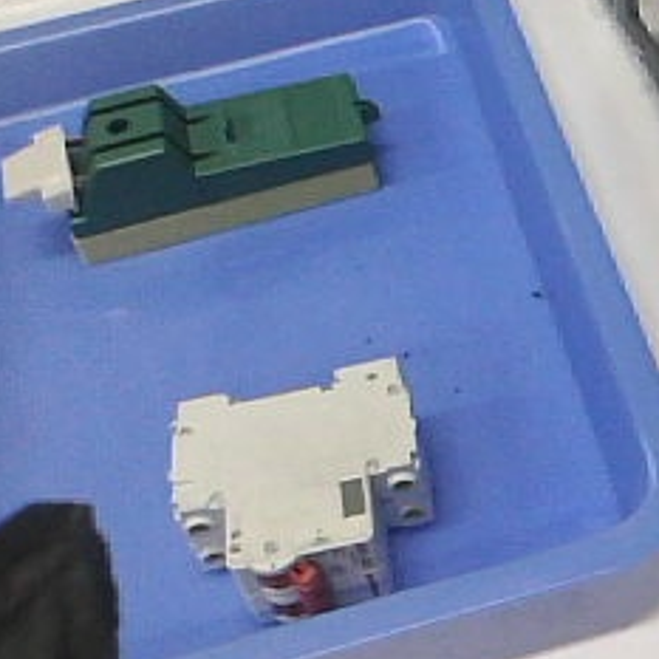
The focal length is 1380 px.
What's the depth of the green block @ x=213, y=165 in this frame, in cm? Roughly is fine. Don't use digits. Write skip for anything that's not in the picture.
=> fifty-two centimetres
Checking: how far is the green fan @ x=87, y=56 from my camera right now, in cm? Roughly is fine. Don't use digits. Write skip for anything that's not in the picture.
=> skip
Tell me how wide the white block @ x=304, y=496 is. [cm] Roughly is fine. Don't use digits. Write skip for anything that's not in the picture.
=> eight centimetres
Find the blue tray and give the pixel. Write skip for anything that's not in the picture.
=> x=601, y=284
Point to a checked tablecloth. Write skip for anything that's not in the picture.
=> skip
